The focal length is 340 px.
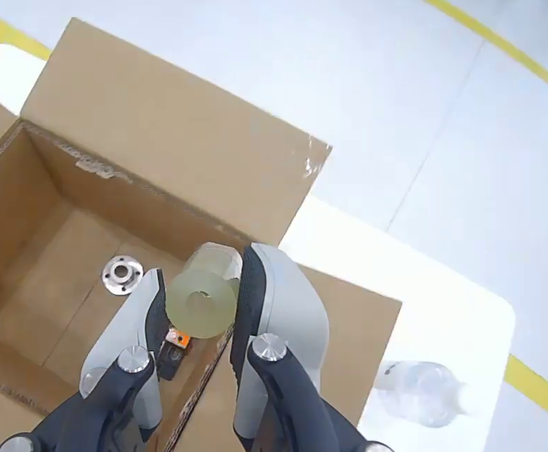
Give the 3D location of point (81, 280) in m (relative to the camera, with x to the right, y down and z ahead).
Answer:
(-0.259, 0.079, 0.415)

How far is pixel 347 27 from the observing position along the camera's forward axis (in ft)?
5.571

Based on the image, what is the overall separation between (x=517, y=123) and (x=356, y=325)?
185.9cm

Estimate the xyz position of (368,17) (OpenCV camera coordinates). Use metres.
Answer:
(0.440, -0.966, 1.765)

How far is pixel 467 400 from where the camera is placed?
0.332 metres

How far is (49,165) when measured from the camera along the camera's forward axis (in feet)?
1.226

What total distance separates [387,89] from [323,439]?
68.19 inches

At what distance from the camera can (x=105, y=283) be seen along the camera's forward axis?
16.45 inches

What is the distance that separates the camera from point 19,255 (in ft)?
1.307

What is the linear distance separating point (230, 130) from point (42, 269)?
0.311 meters

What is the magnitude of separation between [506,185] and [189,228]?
162.4 cm

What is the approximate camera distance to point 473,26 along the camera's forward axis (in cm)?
195.9

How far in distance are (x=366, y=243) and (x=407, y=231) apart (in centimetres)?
89.0

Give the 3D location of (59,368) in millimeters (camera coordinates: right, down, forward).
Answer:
(-267, 184, 370)

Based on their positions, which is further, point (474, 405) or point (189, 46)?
point (189, 46)

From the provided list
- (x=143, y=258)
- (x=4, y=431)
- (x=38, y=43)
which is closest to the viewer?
(x=4, y=431)

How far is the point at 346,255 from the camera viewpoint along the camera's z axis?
0.540 m

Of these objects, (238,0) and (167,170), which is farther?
(238,0)

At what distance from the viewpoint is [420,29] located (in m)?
1.831

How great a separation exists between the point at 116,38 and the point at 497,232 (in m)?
1.559

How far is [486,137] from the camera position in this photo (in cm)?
167.9

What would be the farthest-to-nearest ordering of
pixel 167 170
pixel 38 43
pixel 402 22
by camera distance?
pixel 402 22
pixel 38 43
pixel 167 170

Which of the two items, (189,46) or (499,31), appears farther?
(499,31)
